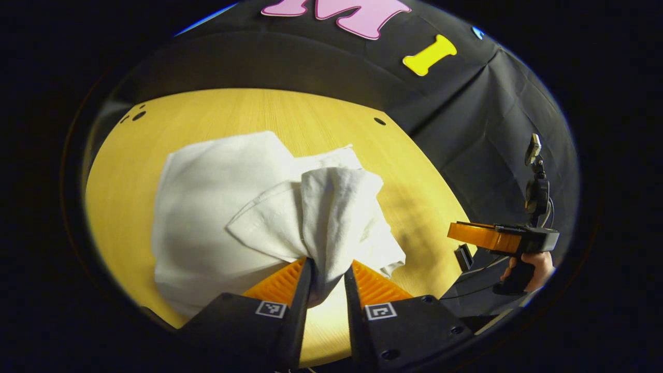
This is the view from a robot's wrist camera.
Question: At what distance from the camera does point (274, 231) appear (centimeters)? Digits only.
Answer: 13.7

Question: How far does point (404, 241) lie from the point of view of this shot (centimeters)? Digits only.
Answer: 26.7

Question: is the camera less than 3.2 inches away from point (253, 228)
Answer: no

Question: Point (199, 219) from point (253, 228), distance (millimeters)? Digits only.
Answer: 66

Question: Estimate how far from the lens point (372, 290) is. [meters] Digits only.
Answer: 0.081

